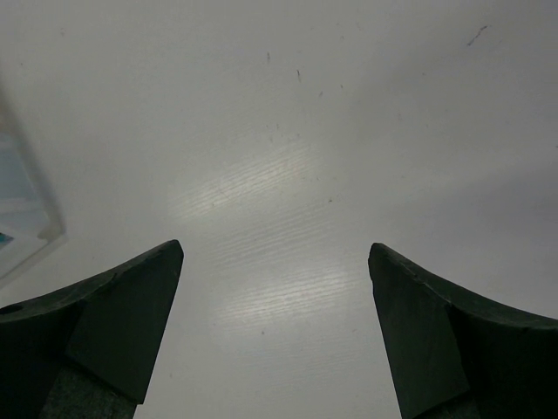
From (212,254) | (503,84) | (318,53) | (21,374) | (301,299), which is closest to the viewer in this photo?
(21,374)

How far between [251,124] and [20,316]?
294 millimetres

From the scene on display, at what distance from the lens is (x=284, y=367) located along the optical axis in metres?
0.364

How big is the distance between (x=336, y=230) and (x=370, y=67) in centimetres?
15.0

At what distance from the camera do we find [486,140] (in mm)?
277

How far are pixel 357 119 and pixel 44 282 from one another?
0.473m

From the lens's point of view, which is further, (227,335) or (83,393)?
(227,335)

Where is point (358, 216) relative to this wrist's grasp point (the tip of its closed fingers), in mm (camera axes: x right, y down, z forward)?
(73, -11, 169)

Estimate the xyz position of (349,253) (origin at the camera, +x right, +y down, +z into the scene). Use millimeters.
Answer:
(61, 44, 326)

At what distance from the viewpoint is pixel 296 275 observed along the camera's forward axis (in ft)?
1.137

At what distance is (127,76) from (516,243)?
1.392 feet

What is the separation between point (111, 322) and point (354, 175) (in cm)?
25.7

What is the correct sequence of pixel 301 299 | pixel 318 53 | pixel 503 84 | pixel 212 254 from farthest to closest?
pixel 212 254
pixel 301 299
pixel 318 53
pixel 503 84

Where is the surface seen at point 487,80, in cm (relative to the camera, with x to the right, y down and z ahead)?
(16.3, -10.2, 27.2)

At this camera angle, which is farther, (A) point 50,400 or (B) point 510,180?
(B) point 510,180

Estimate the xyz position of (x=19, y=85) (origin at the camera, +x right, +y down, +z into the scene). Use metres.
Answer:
(-0.348, -0.160, 0.442)

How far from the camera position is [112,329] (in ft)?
0.303

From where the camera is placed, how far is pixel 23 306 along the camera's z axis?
0.257ft

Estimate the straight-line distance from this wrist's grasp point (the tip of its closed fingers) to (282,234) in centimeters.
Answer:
19.7

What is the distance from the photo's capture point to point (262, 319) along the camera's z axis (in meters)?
0.366

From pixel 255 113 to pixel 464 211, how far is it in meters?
0.212

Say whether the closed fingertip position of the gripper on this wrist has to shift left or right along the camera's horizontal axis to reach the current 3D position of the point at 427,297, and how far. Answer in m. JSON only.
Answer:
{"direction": "right", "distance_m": 0.042}

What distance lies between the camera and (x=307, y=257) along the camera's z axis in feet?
1.116

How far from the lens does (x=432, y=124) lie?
28.9 centimetres

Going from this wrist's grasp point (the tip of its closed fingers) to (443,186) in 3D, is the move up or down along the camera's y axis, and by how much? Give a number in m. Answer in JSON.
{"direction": "up", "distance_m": 0.037}

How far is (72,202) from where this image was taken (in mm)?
437

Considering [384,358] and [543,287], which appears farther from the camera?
[384,358]
